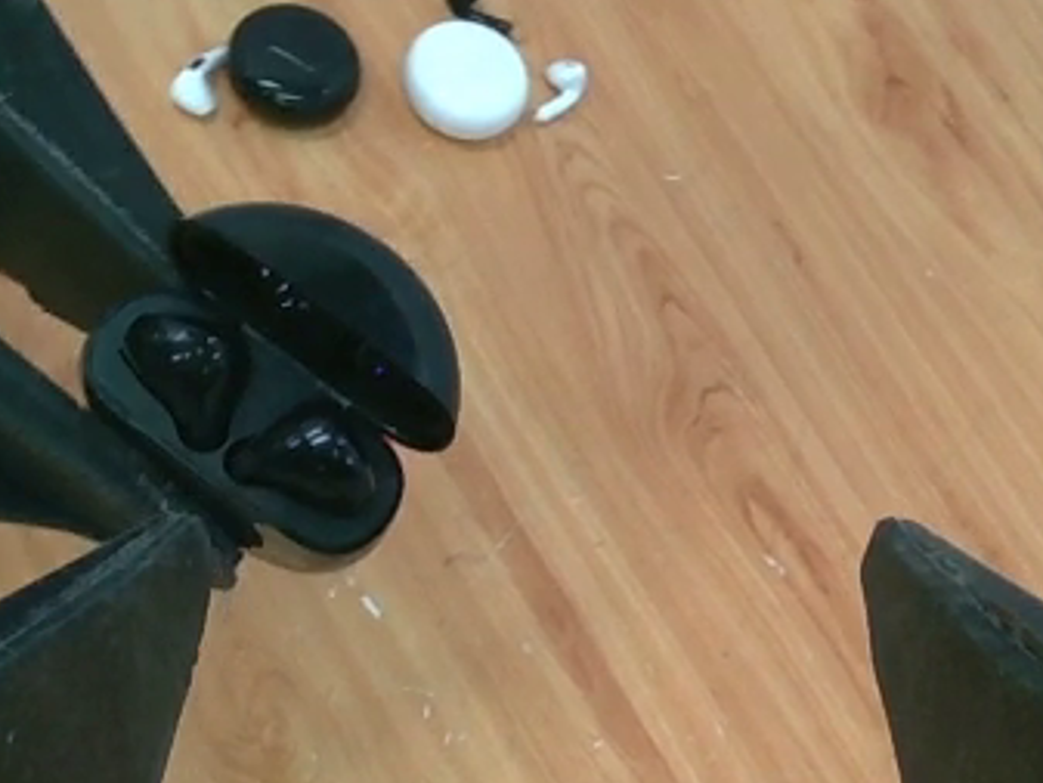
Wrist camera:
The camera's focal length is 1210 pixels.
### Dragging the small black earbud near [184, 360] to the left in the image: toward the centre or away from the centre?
away from the centre

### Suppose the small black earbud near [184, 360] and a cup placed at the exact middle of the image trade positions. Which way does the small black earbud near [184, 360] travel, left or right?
right

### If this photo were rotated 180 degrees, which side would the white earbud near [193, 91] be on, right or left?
right

